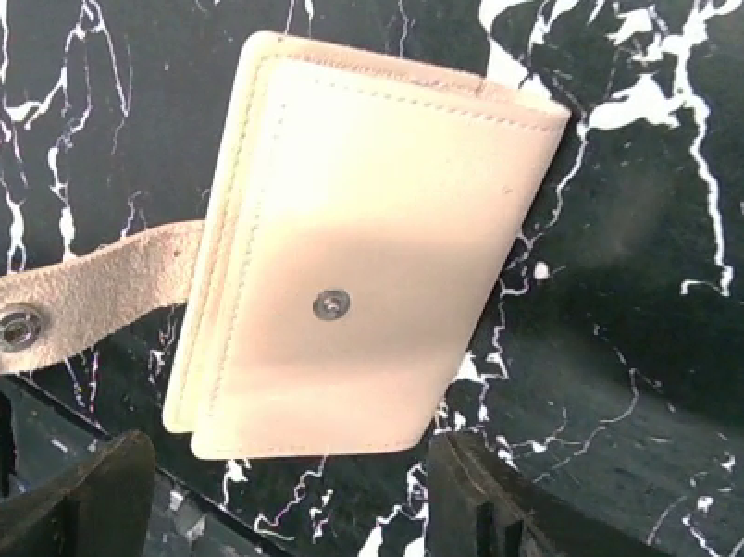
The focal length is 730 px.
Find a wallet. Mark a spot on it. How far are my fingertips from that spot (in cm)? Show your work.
Where the fingertips would meet: at (289, 444), depth ≈ 14.9 cm
Wallet: at (378, 178), depth ≈ 15.2 cm
Ahead = object depth - fingertip depth = 15.2 - 14.9 = 0.3 cm
Right of the fingertips ≈ 1.8 cm
Down from the fingertips ≈ -5.5 cm
Distance = sqrt(ahead^2 + right^2 + down^2) = sqrt(0.3^2 + 1.8^2 + (-5.5)^2) = 5.8 cm
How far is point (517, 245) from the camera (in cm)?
19.0
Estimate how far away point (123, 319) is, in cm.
14.8
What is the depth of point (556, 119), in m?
0.165
